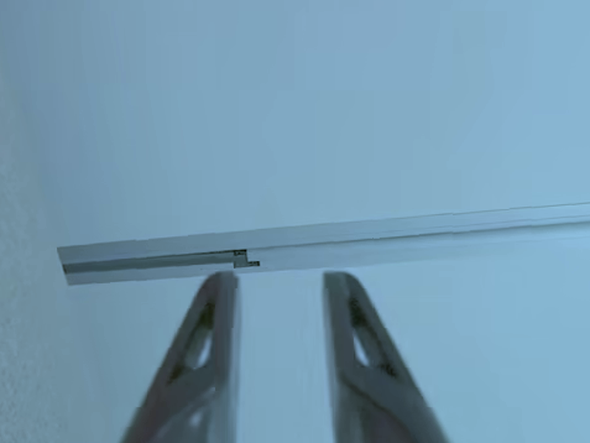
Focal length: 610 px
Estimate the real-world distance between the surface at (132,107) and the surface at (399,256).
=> 37.9 centimetres
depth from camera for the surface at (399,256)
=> 78.9 centimetres
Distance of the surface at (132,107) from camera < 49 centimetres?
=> No
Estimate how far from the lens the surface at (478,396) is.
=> 89.5 centimetres
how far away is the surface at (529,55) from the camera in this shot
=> 67.6 centimetres
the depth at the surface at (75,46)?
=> 63.8 centimetres
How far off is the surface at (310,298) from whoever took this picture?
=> 81.7 centimetres
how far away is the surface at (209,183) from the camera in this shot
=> 72.7 centimetres
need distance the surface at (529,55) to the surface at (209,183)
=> 39.2 centimetres
